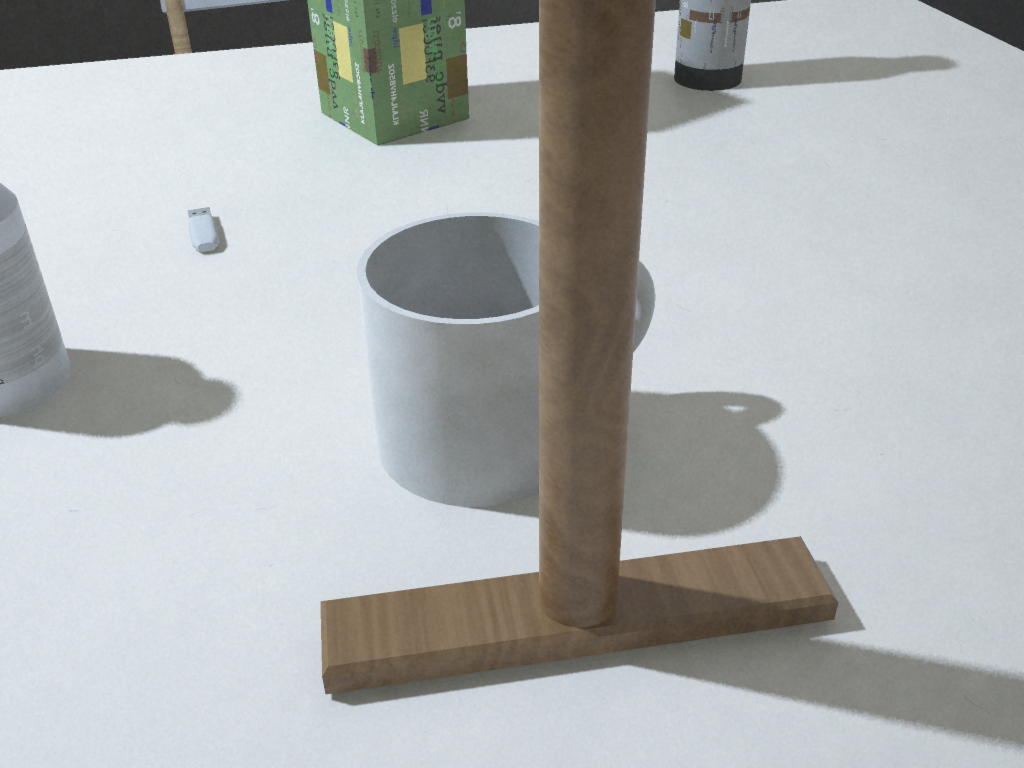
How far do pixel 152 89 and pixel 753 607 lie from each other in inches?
23.92

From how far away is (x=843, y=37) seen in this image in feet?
2.669

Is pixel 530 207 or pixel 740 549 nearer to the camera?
pixel 740 549

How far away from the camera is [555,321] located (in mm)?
252

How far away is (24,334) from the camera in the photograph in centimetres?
41.4

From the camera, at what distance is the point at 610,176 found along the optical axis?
227 millimetres

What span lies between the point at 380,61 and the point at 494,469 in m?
0.351

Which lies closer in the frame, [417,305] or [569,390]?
[569,390]

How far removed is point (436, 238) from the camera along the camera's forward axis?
1.290 ft

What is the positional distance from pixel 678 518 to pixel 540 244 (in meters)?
0.155

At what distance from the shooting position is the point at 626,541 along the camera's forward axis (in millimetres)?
359

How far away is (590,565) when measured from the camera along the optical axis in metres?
0.297

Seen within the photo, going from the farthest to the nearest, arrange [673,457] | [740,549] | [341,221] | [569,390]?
[341,221] → [673,457] → [740,549] → [569,390]

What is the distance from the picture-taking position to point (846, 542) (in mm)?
356

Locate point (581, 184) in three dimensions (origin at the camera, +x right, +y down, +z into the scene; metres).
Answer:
(0.015, -0.044, 0.228)

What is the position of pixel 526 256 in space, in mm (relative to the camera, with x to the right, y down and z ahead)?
(6, -49, 395)

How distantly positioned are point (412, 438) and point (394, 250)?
7.2 centimetres

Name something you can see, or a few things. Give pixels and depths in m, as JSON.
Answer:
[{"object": "mug", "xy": [460, 369], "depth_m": 0.339}]
